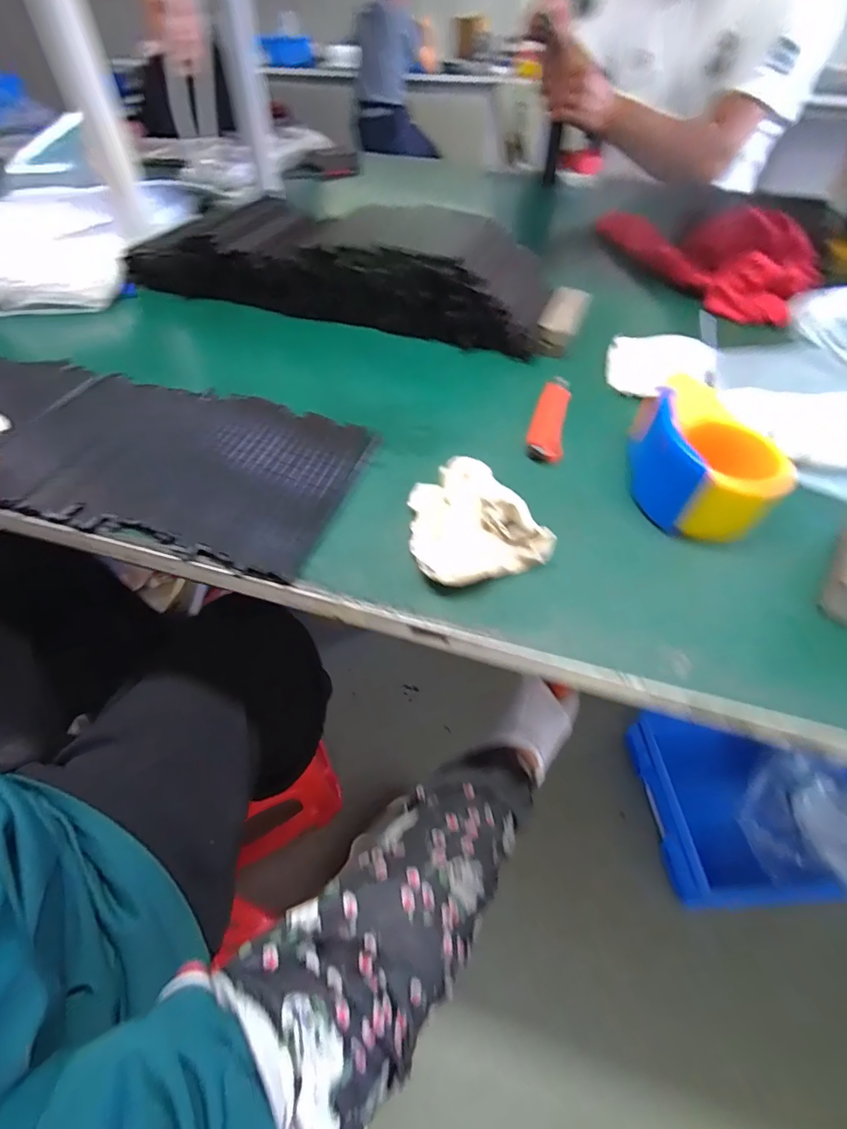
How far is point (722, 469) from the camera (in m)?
0.32
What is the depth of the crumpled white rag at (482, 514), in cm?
33.1
